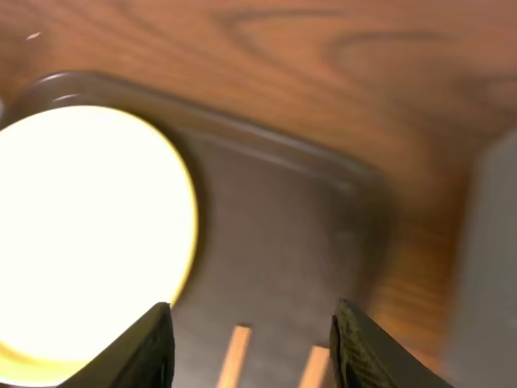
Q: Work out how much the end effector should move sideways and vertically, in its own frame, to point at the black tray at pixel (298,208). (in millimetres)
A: Move 34 mm to the right and 38 mm down.
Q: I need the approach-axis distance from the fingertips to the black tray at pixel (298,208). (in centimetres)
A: Estimated 15.2 cm.
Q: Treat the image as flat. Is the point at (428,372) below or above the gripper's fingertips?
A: The point at (428,372) appears below the gripper's fingertips in the image.
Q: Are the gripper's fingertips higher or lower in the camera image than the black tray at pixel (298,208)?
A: In the camera image, the gripper's fingertips appear lower than the black tray at pixel (298,208).
